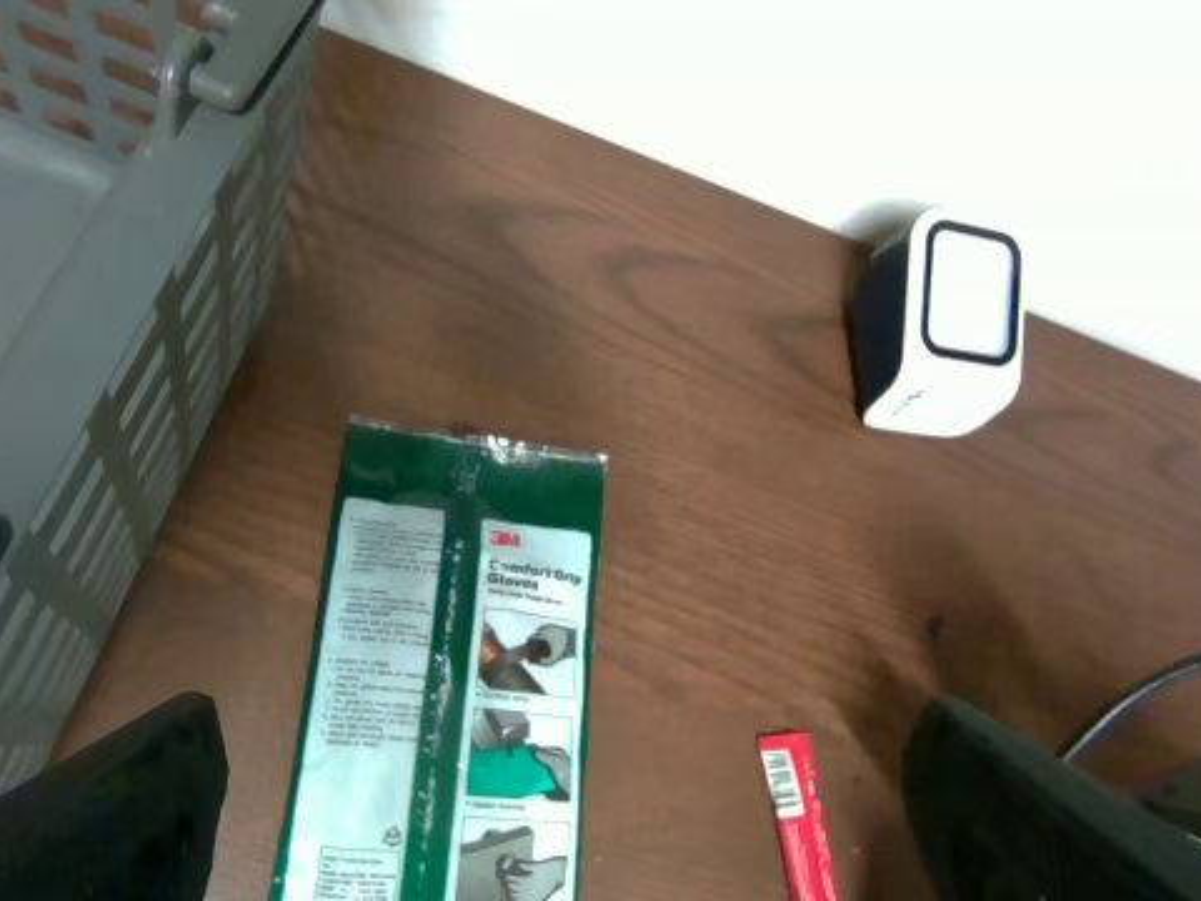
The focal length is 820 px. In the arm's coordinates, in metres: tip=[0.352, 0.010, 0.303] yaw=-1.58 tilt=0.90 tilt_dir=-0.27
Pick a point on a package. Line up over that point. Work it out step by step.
Package: at (434, 804)
Spot straight below the gripper: (341, 783)
Error right in the image: about 0.043 m
Error up in the image: about -0.008 m
Image right, in the arm's axes = (cos(yaw), sin(yaw)) = (cos(-1.58), sin(-1.58)) = (-0.009, -1.000)
Image up, in the arm's axes = (-sin(yaw), cos(yaw)) = (1.000, -0.009)
Move = error right * image right + error up * image up = 0.043 * (-0.009, -1.000) + (-0.008) * (1.000, -0.009) = (-0.008, -0.043) m
New position = tip + move = (0.352, 0.010) + (-0.008, -0.043) = (0.344, -0.033) m
Distance to move = sqrt((-0.008)^2 + (-0.043)^2) = 0.044 m
Lined up before moving (within 0.02 m)? 0.044 >= 0.02, so no
